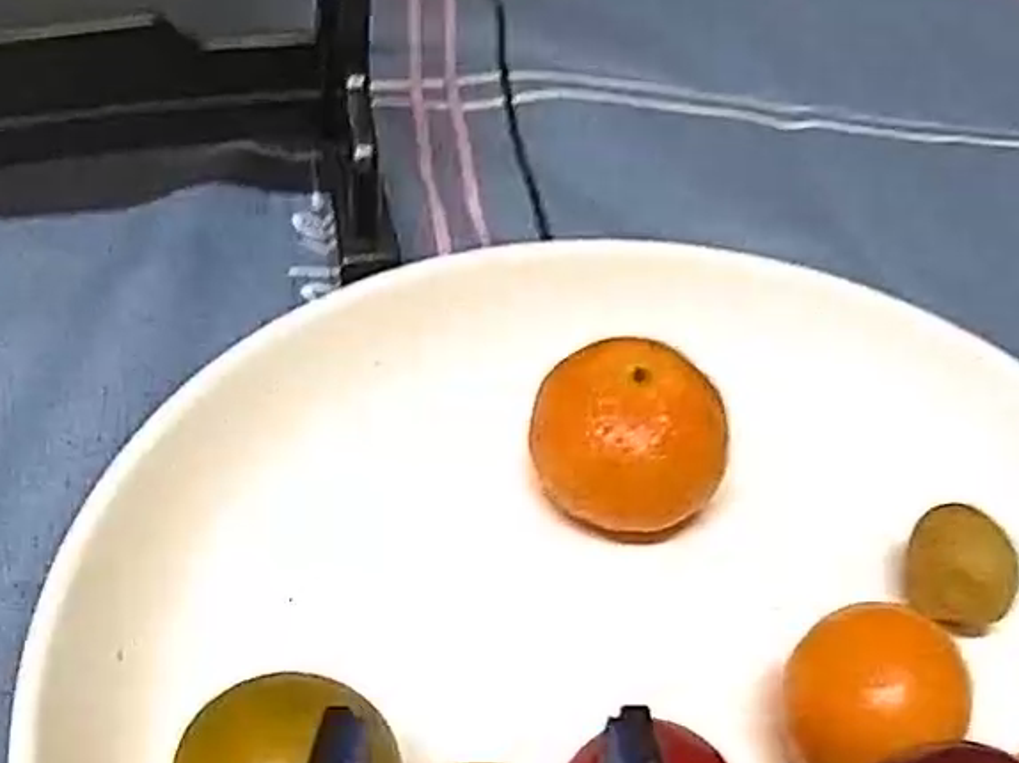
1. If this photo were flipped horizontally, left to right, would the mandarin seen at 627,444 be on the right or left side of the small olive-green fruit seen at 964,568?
right
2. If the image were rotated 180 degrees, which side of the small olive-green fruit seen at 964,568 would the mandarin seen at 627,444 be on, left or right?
right
